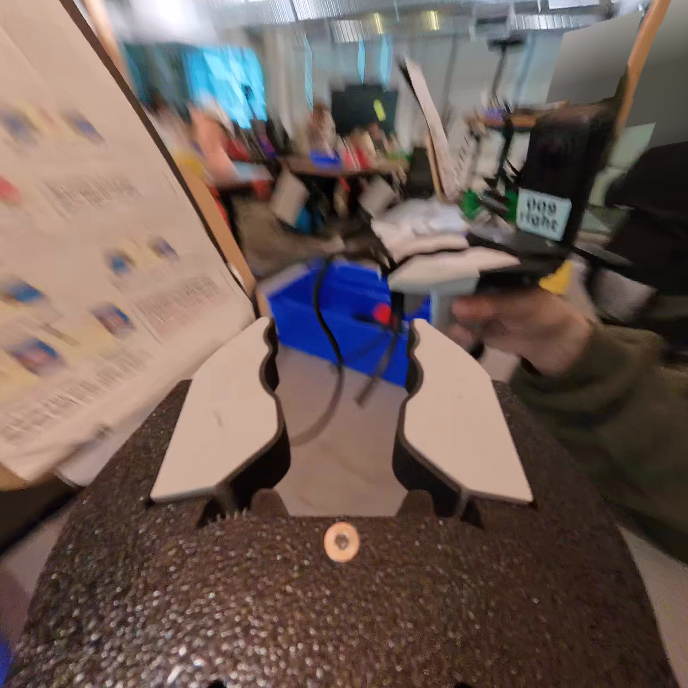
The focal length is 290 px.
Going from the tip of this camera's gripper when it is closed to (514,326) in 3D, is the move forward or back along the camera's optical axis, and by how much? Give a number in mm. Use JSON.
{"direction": "forward", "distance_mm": 95}

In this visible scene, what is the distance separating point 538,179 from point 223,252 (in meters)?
0.365

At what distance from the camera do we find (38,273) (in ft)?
0.806

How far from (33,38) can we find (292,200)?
335.6 cm

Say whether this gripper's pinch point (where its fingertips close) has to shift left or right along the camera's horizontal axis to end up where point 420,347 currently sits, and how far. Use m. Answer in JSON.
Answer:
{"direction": "right", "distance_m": 0.028}

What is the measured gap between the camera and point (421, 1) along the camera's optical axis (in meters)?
4.467

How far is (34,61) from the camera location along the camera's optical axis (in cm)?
26.9

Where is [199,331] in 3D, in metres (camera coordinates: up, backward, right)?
(0.015, -0.350, -0.175)

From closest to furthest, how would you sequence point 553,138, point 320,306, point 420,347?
point 420,347
point 553,138
point 320,306

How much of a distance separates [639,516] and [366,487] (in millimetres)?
284

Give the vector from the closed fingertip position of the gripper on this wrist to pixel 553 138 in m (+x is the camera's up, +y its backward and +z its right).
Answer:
(0.128, -0.052, 0.142)

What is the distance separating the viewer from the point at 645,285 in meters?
0.969

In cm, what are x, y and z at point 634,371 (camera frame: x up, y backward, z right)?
(-2.5, -26.0, 26.2)

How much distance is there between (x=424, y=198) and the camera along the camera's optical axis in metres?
4.295

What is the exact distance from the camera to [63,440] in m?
0.236

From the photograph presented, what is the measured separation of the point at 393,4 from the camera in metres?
4.588

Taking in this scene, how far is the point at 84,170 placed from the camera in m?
0.283

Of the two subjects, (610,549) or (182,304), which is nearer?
(610,549)

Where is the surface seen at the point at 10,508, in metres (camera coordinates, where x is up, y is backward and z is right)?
(-0.170, -0.299, -0.345)

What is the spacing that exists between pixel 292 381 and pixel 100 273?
0.275 metres

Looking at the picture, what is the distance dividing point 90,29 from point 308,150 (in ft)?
11.485

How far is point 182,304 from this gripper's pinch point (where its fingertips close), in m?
0.277

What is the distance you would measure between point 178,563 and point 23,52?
45.8 cm

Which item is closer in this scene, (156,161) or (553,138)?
(553,138)

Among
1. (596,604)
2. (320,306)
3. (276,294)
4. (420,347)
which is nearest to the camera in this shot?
(596,604)

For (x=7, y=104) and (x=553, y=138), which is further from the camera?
(x=7, y=104)

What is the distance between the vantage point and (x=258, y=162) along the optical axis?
4.460 m
